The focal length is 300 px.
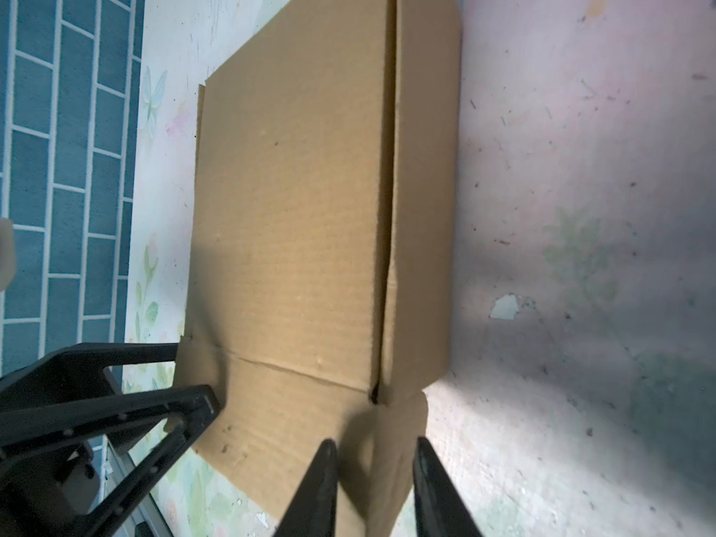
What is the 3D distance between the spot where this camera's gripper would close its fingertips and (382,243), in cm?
6.2

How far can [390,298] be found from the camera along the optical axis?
0.092m

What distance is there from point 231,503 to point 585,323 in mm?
304

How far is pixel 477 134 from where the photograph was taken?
0.135 meters

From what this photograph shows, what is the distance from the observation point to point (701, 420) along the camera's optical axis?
0.277 feet

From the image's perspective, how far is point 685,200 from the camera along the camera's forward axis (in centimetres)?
9.1

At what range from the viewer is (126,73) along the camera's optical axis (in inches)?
20.66

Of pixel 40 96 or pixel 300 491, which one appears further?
pixel 40 96

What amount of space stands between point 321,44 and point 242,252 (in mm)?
88

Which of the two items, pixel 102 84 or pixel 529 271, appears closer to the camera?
pixel 529 271

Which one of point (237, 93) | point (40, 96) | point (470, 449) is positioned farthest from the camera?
point (40, 96)

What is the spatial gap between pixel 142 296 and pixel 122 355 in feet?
1.101

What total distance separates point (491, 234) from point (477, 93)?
0.060m

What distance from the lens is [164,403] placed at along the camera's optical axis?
12.9 cm

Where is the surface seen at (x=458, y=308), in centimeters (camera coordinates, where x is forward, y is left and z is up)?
(13.6, -4.6, -1.8)

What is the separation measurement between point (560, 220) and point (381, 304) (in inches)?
3.04

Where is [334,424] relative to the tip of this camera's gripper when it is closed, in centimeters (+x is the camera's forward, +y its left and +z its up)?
(0.4, 1.0, 0.7)

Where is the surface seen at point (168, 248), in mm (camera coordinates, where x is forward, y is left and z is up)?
(388, 235, 22)

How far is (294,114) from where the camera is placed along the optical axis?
13.0cm

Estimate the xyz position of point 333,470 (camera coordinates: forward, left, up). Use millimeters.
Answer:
(81, 6, -52)

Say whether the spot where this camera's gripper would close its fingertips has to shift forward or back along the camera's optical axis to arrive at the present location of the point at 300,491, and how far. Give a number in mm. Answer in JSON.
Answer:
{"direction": "back", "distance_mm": 20}

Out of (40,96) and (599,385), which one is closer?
(599,385)

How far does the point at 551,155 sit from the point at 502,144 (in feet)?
0.065

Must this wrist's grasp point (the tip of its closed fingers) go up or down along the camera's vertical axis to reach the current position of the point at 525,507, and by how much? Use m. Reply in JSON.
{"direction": "down", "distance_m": 0.034}

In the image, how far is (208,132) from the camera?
18.1 cm

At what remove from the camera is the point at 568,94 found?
113 millimetres

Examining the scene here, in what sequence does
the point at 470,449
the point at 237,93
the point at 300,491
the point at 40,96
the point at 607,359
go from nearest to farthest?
the point at 300,491 → the point at 607,359 → the point at 470,449 → the point at 237,93 → the point at 40,96
